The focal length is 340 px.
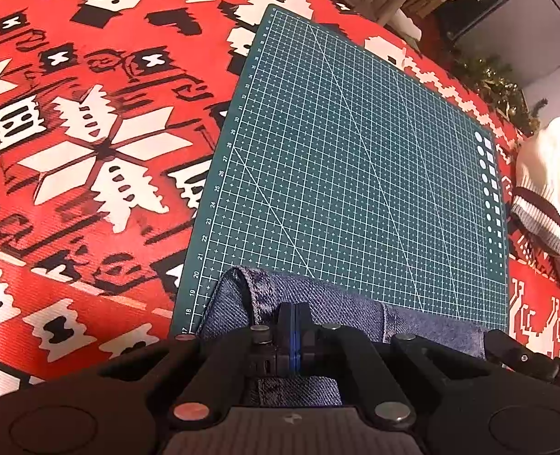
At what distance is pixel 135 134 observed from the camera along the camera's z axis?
0.605 feet

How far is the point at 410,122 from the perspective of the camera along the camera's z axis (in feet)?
0.940

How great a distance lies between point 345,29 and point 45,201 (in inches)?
11.84

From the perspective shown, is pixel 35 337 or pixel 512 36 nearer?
pixel 35 337

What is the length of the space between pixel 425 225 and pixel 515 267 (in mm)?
155

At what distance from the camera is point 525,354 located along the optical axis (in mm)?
193

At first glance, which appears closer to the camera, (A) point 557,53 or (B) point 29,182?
(B) point 29,182

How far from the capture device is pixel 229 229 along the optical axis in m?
0.192

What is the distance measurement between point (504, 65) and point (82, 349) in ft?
6.035

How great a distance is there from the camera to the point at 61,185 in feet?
0.524

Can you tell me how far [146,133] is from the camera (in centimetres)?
18.8

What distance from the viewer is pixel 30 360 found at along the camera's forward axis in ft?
0.426

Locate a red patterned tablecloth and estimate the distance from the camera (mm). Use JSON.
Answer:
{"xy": [64, 119], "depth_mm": 168}

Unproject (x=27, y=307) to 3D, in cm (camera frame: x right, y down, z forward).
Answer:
(-13.1, 4.0, 13.7)

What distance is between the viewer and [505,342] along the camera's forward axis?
0.210 metres

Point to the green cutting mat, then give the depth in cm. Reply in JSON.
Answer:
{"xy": [352, 152], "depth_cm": 24.6}

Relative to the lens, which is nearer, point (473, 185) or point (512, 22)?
point (473, 185)

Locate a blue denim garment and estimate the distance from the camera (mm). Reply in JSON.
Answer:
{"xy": [339, 311], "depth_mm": 174}

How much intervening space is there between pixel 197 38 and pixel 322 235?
17.1 cm

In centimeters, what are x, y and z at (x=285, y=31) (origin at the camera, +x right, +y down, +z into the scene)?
(0.3, -16.7, 25.6)
